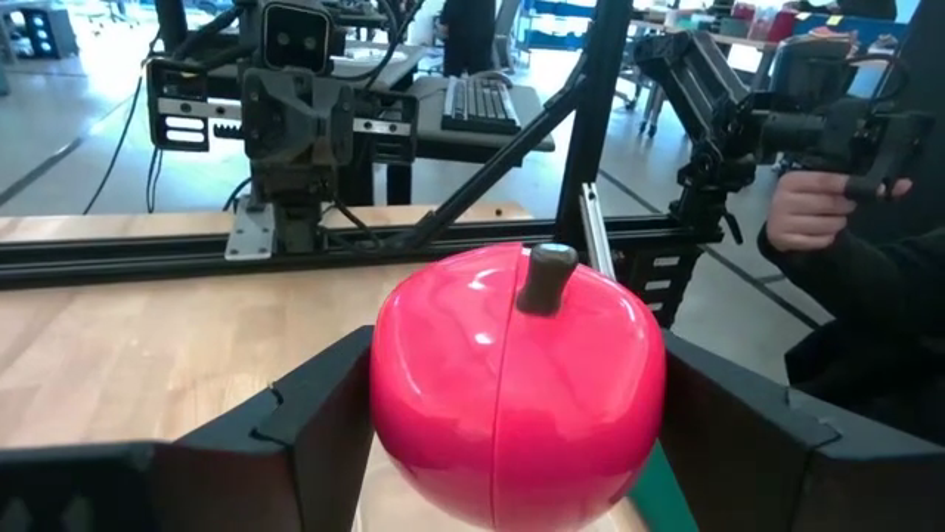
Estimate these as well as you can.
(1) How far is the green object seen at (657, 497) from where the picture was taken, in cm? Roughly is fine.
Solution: About 34 cm from the camera.
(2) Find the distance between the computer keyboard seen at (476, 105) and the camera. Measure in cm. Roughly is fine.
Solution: 101 cm from the camera.
